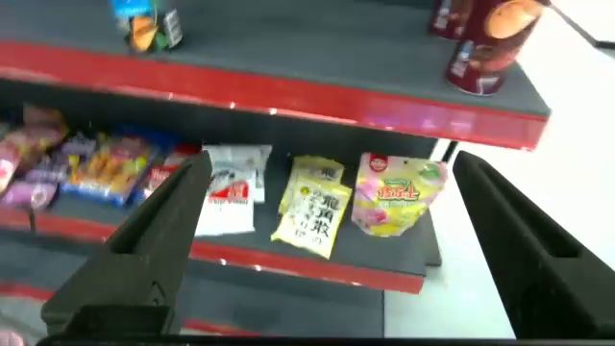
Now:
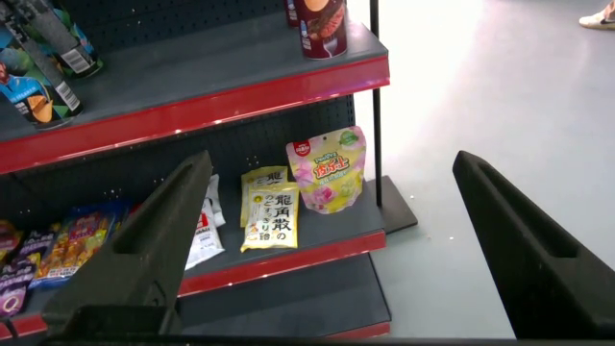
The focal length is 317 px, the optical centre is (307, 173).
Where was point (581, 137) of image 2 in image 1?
out of view
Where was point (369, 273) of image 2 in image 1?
[376, 298]
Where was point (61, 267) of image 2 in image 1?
[94, 181]
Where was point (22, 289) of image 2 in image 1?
[53, 186]
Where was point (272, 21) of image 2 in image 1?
[407, 17]
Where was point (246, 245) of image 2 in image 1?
[277, 235]
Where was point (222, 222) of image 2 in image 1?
[261, 200]
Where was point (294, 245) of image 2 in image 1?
[326, 255]
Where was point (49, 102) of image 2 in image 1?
[154, 28]
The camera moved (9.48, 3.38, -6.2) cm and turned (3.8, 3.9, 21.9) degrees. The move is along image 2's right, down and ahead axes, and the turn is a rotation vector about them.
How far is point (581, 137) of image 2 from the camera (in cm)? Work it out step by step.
In image 1: out of view, so can't triangulate
Depth: about 158.6 cm
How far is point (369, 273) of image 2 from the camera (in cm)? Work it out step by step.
In image 1: (376, 298)
Lens distortion: small
Without the rotation = (376, 298) rotated by (-3.8, -3.9, -21.9) degrees = (401, 289)
Parallax in x = 401 - 369 = 32 px
Pixels from centre = 401 - 307 = 94 px
Depth = (focal length * move right - pixels from centre * move ahead) / parallax = (317 * 9.48 - 94 * (-6.2)) / 32 = (3005.16 - (-582.8)) / 32 = 3587.96 / 32 = 112.1 cm
